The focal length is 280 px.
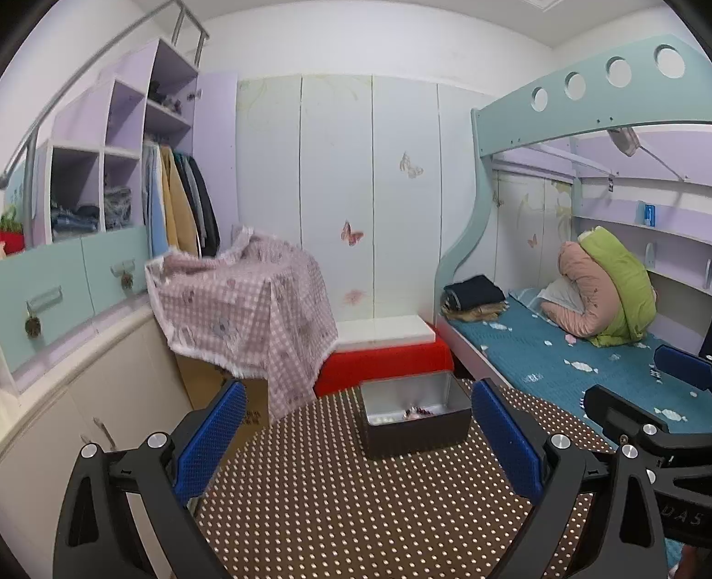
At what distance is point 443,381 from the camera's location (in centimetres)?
41.3

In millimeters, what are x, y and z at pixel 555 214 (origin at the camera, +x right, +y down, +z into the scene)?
(1425, -556, 1627)

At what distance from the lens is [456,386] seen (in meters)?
0.38

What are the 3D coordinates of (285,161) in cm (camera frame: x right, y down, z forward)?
(-38.8, -70.6, 142.2)

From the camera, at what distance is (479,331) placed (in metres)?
1.33

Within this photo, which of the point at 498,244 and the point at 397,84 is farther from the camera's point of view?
the point at 498,244

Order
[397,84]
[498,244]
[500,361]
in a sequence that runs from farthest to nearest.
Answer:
[498,244] > [397,84] > [500,361]

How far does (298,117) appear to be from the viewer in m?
1.36

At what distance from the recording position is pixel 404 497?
0.26 meters

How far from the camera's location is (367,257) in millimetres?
1614

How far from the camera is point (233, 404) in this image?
9.5 centimetres

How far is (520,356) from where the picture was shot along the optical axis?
105.8cm

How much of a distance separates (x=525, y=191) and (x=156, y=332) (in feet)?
6.97

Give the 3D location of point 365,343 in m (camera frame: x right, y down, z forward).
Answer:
(0.047, 0.268, 1.399)

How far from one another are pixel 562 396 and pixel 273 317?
40.12 inches

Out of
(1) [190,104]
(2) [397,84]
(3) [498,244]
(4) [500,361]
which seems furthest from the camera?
(3) [498,244]

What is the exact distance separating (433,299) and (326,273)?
67.3 cm

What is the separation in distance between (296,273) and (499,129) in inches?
50.08

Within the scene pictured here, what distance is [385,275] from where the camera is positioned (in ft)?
5.42

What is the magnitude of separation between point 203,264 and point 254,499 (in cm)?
96.3

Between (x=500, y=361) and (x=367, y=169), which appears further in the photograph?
(x=367, y=169)

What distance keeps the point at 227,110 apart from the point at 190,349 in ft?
4.15
